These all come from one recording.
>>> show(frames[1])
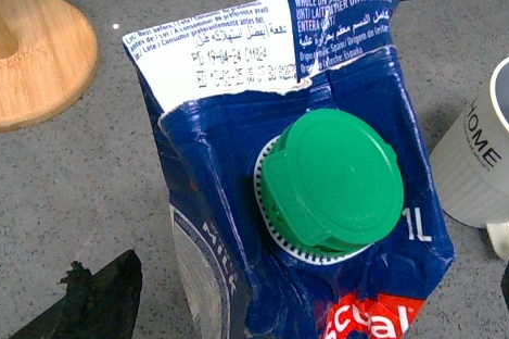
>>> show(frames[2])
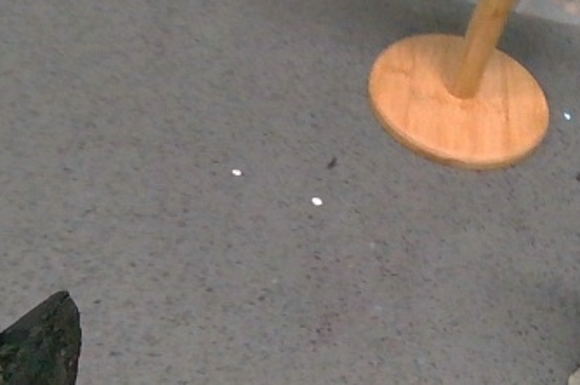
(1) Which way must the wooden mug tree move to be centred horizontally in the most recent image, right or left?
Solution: left
